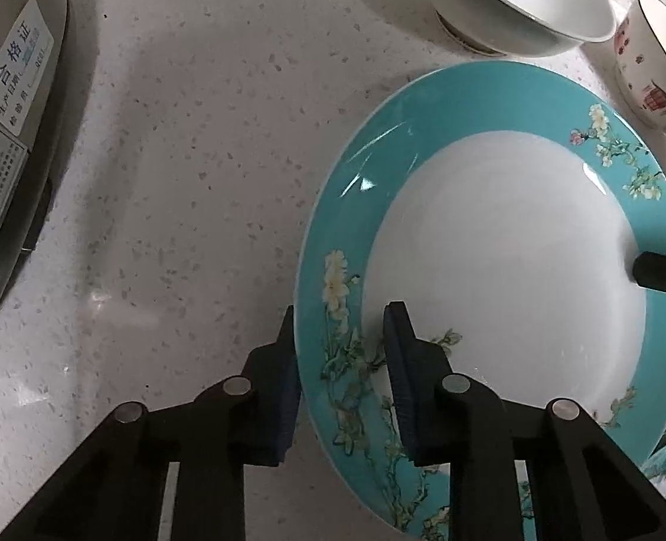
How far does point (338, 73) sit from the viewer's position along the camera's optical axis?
11.9 cm

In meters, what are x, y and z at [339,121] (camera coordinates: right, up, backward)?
(0.002, 0.051, -0.116)

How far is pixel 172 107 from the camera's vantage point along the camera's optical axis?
109mm

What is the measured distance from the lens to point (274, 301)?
0.344ft

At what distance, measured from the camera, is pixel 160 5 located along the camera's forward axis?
11.4 centimetres

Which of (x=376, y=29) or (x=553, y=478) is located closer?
(x=553, y=478)

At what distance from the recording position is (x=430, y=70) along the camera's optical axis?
12.6 cm

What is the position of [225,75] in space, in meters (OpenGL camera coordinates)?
(-0.040, 0.069, -0.113)

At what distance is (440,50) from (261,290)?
121mm

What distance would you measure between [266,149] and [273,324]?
5.5cm

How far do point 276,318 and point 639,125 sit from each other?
0.769 feet

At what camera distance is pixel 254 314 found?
104 millimetres

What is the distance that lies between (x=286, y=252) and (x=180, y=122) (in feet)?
0.192

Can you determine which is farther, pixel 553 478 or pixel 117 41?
pixel 117 41

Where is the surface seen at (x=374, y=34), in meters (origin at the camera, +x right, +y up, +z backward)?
(0.016, 0.095, -0.124)

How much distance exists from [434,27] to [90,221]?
162 millimetres

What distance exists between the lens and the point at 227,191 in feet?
0.354

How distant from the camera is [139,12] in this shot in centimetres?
11.2

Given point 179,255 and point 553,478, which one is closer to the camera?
point 553,478

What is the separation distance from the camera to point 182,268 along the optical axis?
0.345 ft

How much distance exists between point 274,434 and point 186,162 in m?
0.086
